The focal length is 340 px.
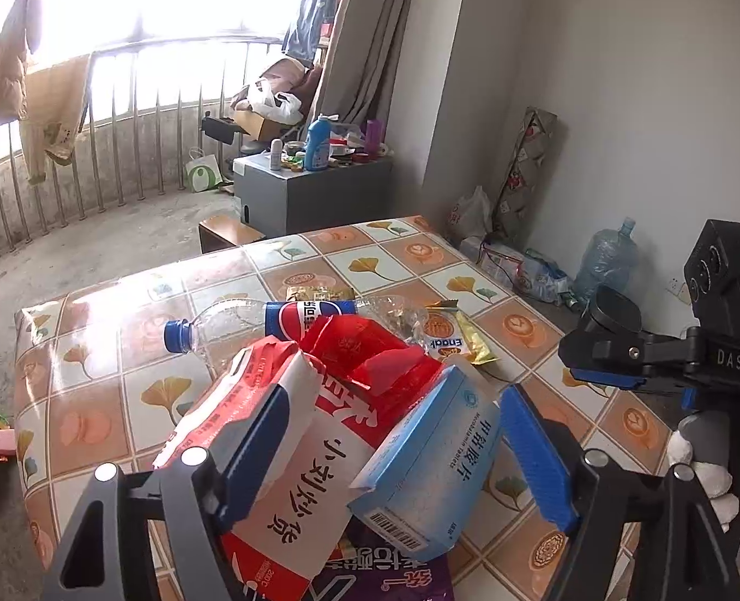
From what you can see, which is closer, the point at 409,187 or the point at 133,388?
the point at 133,388

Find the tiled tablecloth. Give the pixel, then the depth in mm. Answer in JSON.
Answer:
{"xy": [118, 392], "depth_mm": 246}

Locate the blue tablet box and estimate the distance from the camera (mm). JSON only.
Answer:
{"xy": [429, 479], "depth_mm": 187}

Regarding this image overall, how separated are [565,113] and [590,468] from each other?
1.79 m

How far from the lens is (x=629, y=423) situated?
0.909ft

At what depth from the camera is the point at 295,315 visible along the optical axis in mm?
274

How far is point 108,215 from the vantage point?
154.0 cm

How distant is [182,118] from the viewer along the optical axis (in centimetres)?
166.8

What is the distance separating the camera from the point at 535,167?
1395 mm

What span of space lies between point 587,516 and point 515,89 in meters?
1.92

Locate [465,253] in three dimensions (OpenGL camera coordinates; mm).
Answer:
(441, 222, -1506)

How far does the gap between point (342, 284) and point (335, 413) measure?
0.722 feet

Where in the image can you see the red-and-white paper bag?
[282, 459]

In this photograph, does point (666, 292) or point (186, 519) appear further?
point (666, 292)

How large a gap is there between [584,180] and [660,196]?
0.41m

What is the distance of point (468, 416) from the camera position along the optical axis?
0.770 feet

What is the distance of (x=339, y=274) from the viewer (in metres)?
0.44

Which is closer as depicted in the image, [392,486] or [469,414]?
[392,486]

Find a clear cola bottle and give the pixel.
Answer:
(260, 326)

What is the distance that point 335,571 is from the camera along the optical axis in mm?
164

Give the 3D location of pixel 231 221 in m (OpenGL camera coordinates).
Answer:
(-0.532, 0.302, -1.185)
